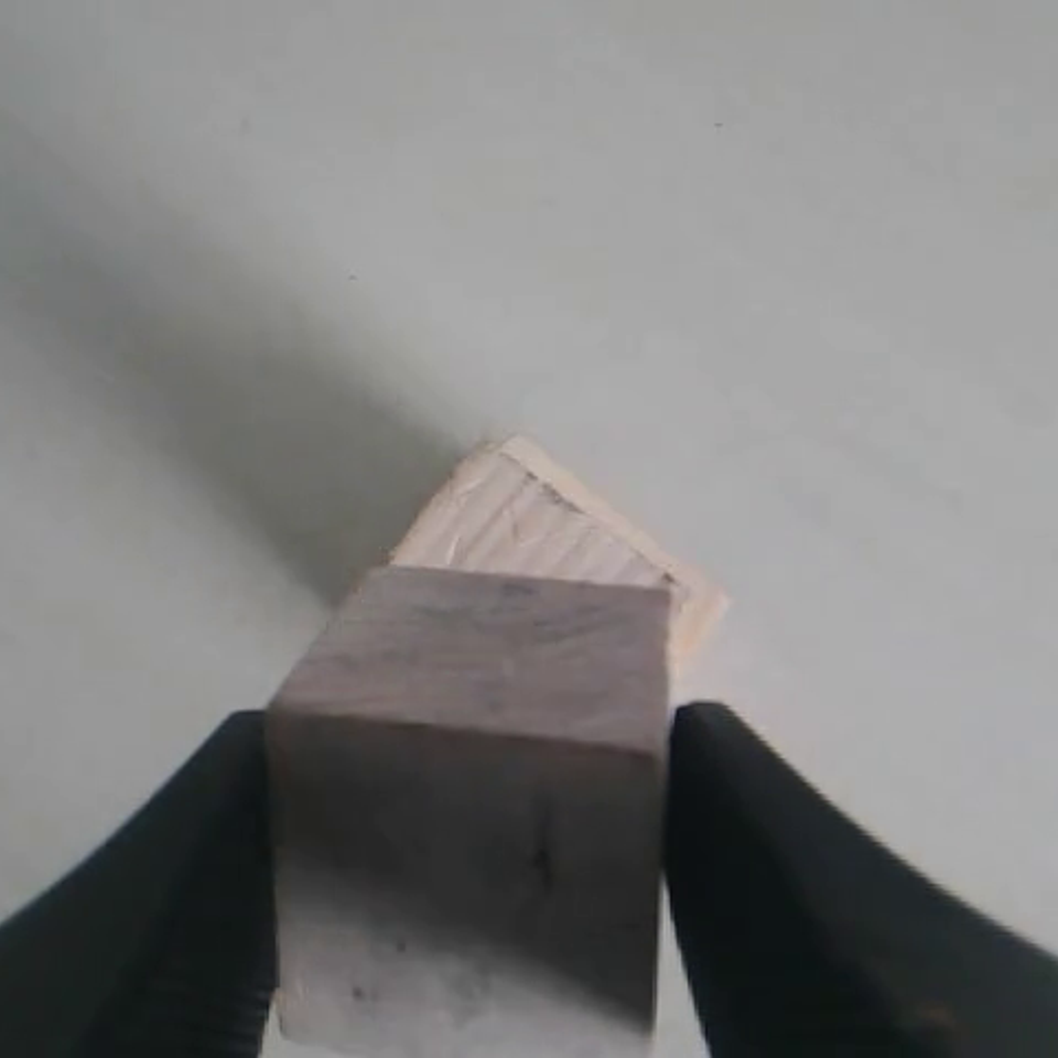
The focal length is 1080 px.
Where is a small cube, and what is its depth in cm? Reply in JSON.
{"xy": [472, 836], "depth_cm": 10.0}
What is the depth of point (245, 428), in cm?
40.4
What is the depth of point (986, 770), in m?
0.368
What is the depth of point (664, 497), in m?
0.392
